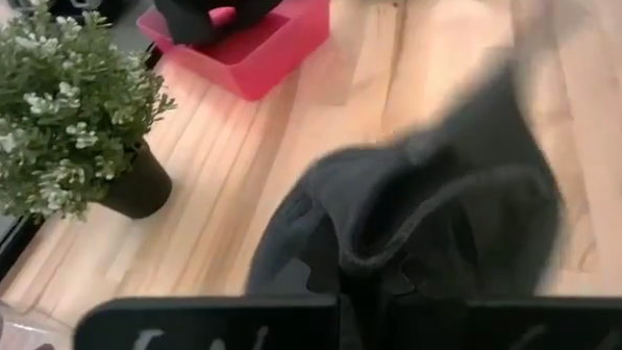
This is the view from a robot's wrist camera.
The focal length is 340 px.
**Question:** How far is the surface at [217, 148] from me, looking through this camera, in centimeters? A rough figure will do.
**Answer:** 42

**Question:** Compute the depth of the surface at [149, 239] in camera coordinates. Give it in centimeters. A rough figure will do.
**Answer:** 37

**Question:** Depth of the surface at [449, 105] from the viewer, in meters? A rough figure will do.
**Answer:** 0.38

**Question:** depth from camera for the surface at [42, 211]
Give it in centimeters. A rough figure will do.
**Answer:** 25

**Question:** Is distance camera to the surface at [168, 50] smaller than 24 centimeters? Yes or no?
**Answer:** no

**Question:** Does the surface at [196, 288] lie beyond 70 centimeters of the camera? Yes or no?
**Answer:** no

